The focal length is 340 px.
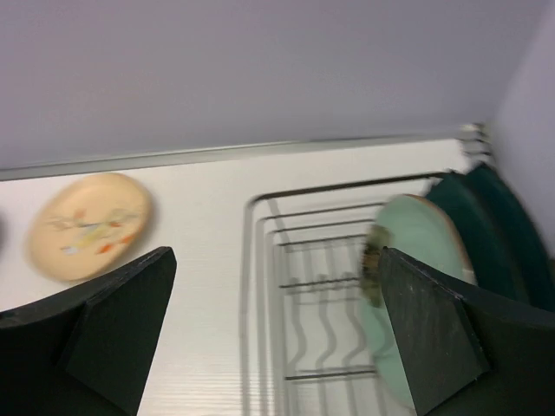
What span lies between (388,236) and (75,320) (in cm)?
33.2

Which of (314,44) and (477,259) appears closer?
(477,259)

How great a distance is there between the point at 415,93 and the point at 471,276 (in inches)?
14.65

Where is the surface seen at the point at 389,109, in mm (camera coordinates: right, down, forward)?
(189, -159, 558)

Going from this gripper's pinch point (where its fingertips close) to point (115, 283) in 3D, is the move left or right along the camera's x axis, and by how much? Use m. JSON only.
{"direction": "left", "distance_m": 0.046}

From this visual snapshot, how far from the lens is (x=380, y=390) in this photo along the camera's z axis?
376mm

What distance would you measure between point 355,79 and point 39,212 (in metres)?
0.589

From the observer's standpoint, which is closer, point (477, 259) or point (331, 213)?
point (477, 259)

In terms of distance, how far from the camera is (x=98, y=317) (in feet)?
0.287

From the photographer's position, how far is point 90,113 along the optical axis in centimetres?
57.4

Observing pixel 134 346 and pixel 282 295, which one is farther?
pixel 282 295

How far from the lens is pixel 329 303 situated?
0.439 m

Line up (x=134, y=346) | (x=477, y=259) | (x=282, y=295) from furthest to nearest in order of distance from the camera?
(x=282, y=295), (x=477, y=259), (x=134, y=346)

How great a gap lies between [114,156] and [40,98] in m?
0.154

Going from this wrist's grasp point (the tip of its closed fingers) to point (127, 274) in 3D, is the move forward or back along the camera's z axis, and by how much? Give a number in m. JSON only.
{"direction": "back", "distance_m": 0.042}

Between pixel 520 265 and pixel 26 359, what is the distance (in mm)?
288

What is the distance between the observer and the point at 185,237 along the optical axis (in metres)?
0.532

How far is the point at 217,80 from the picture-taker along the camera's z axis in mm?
515

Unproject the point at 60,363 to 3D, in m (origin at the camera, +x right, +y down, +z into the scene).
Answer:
(-0.046, 0.034, 0.072)

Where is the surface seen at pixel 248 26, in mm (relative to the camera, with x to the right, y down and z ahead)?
(-34, -236, 445)

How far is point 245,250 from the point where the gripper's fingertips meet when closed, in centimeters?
35.8

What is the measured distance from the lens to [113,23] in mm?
444

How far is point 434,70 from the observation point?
0.496 metres

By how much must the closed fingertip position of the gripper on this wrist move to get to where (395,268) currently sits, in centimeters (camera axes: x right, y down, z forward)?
(4.5, 0.2, -2.2)

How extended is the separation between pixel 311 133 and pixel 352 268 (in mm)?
261

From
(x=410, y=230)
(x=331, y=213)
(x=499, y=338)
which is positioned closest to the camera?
(x=499, y=338)

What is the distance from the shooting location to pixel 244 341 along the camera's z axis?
0.429 meters
